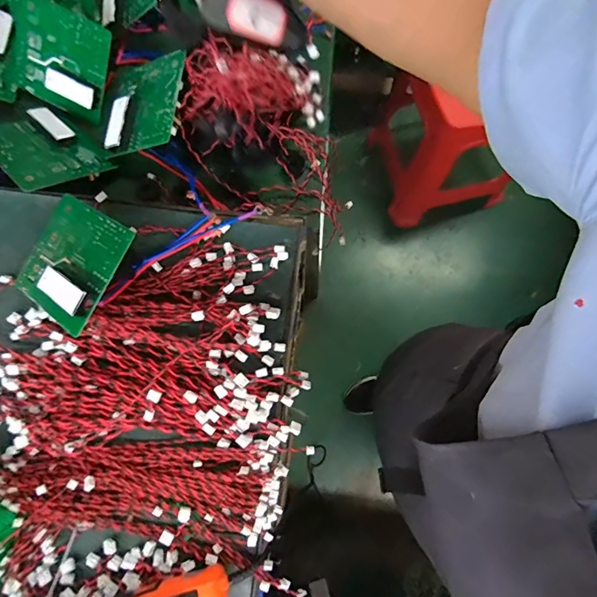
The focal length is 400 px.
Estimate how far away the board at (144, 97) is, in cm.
59.8
